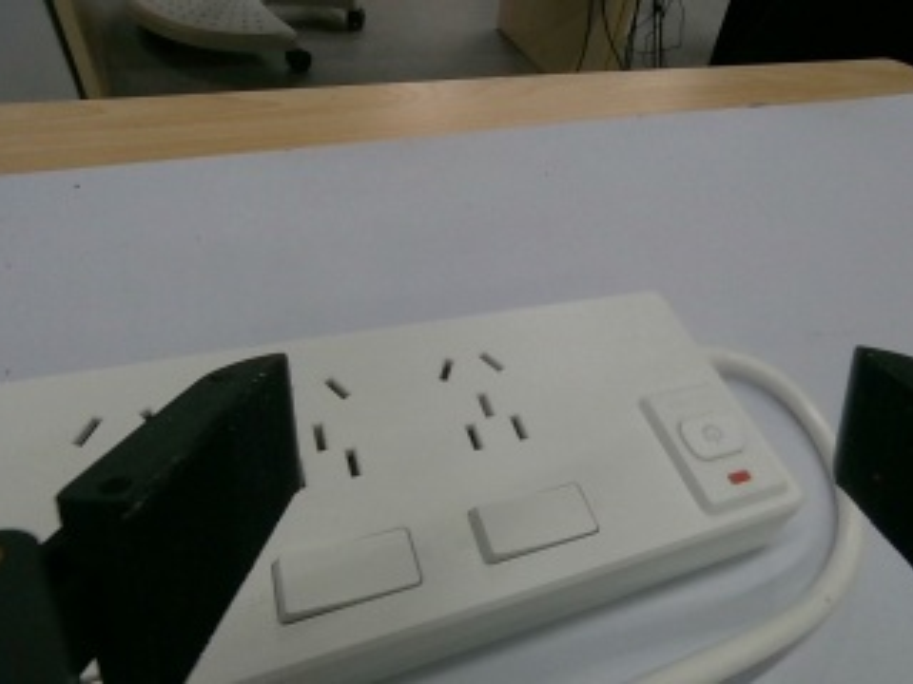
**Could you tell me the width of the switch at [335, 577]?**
13 millimeters.

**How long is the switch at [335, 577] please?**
28 millimeters.

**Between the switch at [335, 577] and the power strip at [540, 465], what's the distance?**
56 millimeters.

